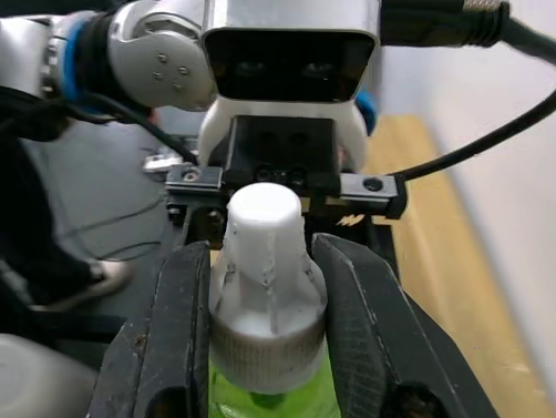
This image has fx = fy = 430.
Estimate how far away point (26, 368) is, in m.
0.383
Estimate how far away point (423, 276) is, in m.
0.409
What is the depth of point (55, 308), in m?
0.995
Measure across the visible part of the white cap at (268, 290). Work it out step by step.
Real size ≈ 4.4 cm
Edges: (268, 183), (268, 393)
Apparent size = 393 − 183 = 210 px
